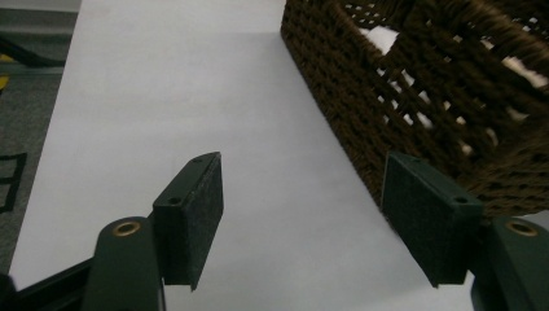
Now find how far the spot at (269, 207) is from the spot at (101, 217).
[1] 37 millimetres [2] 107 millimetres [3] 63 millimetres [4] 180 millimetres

[2]

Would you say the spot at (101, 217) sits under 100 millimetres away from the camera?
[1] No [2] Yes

[1]

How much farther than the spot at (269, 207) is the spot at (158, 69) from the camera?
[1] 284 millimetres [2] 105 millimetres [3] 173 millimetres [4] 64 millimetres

[4]

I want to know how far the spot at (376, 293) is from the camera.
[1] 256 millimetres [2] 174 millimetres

[2]

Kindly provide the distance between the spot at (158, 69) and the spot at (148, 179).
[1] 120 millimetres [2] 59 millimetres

[1]

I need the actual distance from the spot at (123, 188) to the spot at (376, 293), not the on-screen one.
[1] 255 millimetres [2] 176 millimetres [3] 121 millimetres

[2]

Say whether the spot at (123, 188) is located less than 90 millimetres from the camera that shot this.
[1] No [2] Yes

[1]

